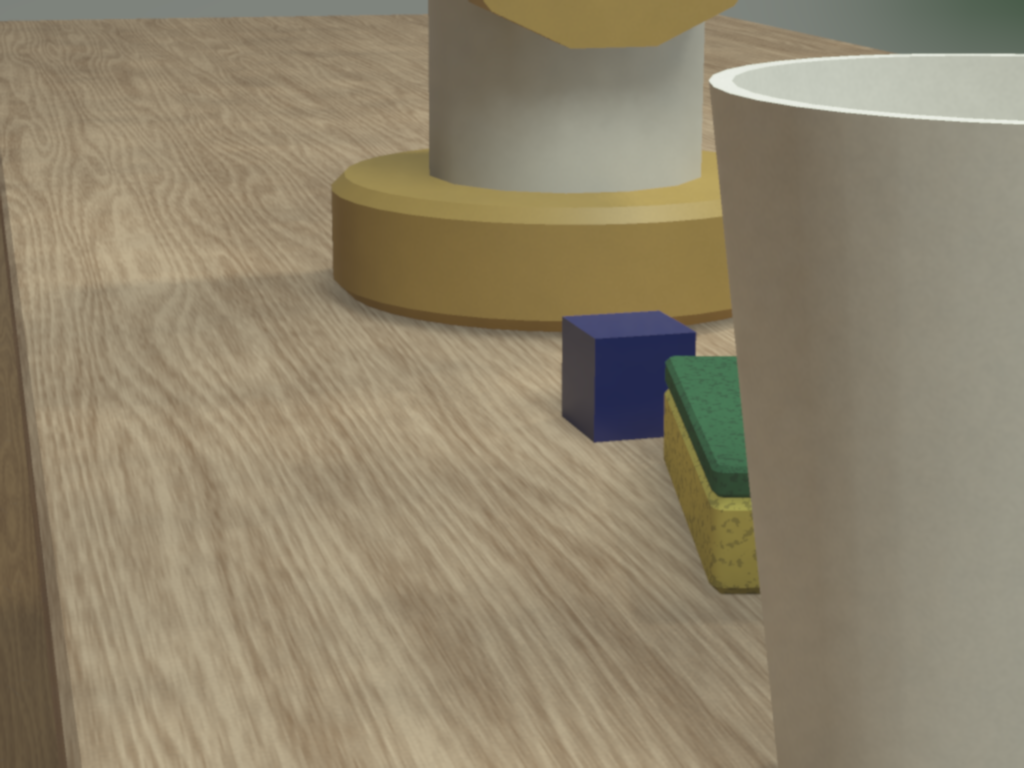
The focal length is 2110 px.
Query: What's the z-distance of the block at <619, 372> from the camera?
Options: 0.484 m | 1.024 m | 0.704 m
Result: 0.484 m
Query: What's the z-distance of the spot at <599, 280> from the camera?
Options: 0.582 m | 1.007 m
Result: 0.582 m
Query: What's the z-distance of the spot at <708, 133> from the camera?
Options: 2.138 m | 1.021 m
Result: 1.021 m
